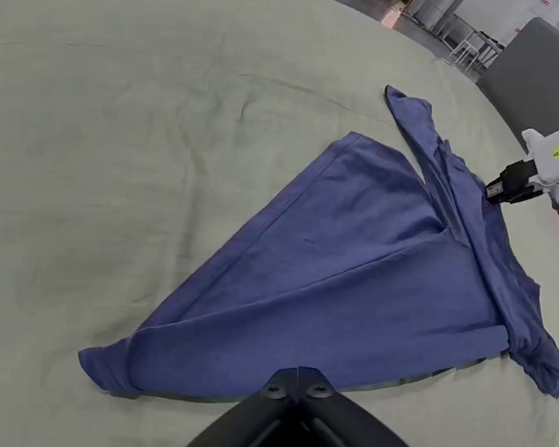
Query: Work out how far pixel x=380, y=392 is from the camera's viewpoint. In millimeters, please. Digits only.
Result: 216
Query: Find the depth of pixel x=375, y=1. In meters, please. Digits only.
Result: 4.675
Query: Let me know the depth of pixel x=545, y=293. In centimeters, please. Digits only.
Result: 41.7
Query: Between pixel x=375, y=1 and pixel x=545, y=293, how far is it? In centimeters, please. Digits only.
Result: 643.5
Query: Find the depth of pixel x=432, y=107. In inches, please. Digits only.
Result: 24.1
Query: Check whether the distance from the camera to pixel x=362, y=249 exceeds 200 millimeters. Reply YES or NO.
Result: YES
